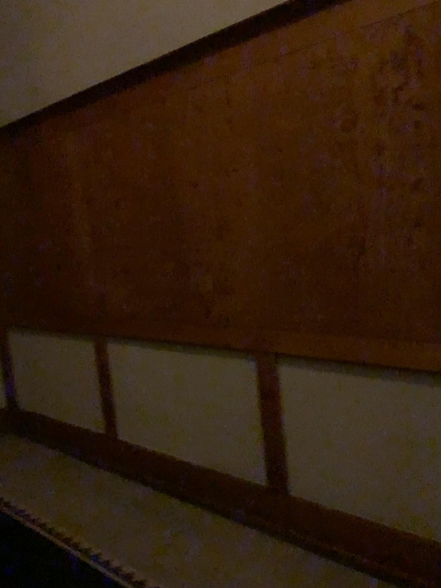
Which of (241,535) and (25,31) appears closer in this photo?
(241,535)

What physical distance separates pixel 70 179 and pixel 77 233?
1.07ft

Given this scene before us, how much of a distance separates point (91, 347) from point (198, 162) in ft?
4.81

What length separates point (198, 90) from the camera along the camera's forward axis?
7.53 ft

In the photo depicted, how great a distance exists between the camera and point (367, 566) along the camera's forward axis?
2066 mm

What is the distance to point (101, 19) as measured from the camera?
270 cm

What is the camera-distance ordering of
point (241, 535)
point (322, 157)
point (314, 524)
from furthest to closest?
point (241, 535), point (314, 524), point (322, 157)

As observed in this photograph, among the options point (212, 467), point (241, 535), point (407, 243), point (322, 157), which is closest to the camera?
point (407, 243)

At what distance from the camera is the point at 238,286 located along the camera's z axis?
2318mm

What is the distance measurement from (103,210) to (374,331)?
1687mm

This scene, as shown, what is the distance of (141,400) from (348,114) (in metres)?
1.94

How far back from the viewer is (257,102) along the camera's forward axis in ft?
6.86

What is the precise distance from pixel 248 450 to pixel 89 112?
201cm

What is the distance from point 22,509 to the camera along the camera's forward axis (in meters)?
2.83

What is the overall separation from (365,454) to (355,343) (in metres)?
0.47

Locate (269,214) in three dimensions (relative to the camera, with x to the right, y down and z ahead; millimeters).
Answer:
(208, -334, 2141)

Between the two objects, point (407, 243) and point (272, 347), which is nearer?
point (407, 243)

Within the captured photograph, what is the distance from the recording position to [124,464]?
10.3 ft

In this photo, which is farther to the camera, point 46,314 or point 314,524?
point 46,314

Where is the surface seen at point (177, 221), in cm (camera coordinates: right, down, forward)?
(-21, -36, 251)

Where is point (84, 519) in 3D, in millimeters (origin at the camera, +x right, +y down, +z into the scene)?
(-706, 1168, 2667)

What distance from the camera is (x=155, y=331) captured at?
2768 millimetres

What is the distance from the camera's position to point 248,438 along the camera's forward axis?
246cm
